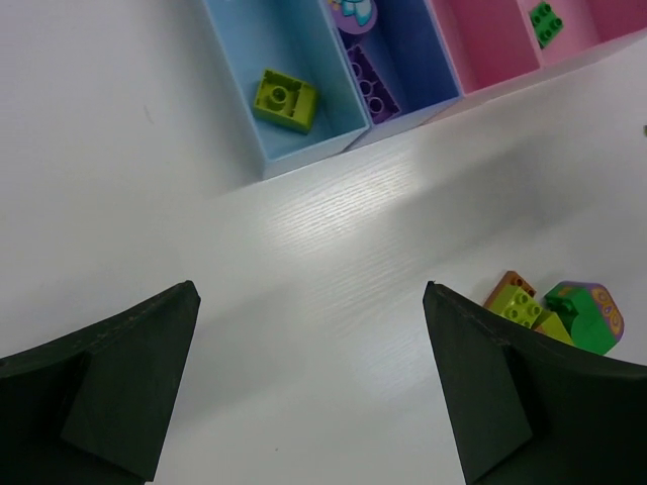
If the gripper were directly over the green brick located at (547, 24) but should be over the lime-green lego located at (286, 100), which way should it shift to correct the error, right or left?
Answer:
left
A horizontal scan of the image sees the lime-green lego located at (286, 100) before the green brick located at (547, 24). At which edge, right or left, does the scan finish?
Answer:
right
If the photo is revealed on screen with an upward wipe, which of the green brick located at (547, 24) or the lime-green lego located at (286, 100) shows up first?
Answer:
the lime-green lego
